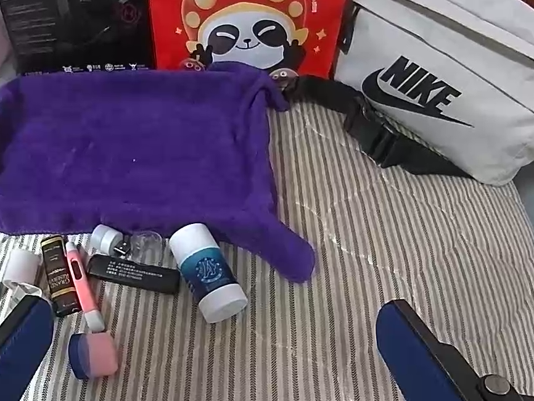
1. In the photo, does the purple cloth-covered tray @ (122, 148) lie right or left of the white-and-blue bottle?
left
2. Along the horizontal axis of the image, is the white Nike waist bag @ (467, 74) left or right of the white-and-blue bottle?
right
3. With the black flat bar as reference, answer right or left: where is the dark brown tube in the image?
left
